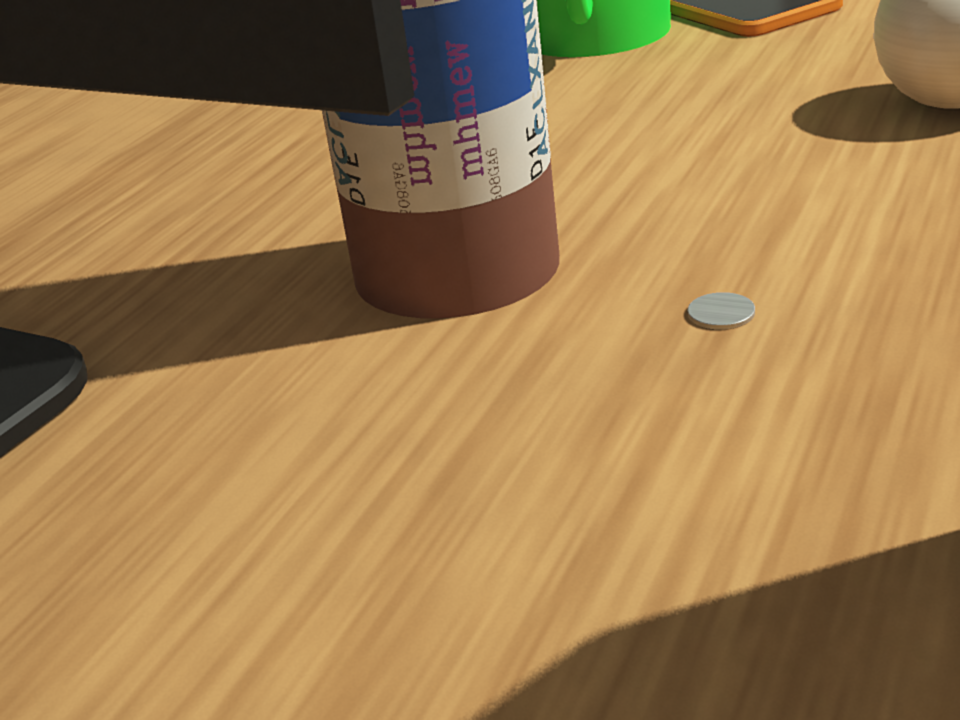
How far apart are the coin @ (721,311) and pixel (759,653) in real space, point to point (mm)? No need to be exact.
153 mm
How far apart are pixel (422,187) and pixel (863,252) in real space, point to point (mm)? No need to be exact.
156 mm
How far apart are pixel (371,712) and pixel (809,3) in real space, point to point (mm)? No need to be exact.
503 mm
How far apart are pixel (318,82) and pixel (926,672) in real space, point to point (mm)? No need to be exact.
180 mm
Does pixel (863,252) appear deeper in the image than pixel (926,672)?
yes
What is the depth value of the coin @ (721,311) (mm)? No need to be exact.
414 mm
Tell me how far into the scene pixel (371,712) sits, measured from the camera. [mm] No need to be exact.
284 mm
